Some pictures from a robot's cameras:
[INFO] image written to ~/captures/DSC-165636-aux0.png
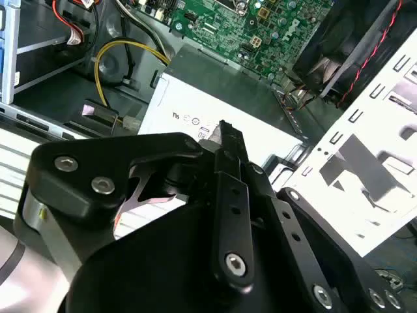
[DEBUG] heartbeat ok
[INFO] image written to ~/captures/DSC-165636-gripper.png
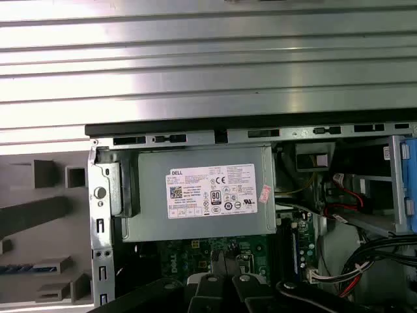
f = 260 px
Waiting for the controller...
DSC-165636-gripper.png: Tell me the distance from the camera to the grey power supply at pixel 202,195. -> I'd estimate 8.8 in.
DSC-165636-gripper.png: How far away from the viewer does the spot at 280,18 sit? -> Close to 15.4 in.
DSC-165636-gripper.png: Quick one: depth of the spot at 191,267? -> Estimated at 14.1 in.
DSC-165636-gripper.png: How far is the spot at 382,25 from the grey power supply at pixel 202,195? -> approx 15.8 in
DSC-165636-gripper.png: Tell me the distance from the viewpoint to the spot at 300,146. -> Estimated at 8.9 in.
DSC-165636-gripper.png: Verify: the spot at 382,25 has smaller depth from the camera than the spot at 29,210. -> No.
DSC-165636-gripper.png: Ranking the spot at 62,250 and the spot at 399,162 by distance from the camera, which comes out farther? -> The spot at 62,250 is deeper.
